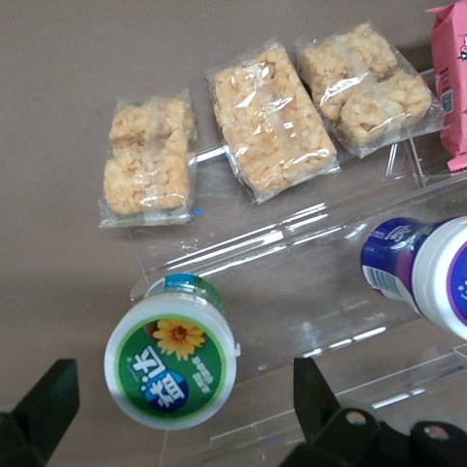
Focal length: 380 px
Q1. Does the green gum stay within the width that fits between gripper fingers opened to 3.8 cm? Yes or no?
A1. No

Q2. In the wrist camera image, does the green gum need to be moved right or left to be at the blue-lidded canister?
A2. Right

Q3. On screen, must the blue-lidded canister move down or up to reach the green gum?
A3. Down

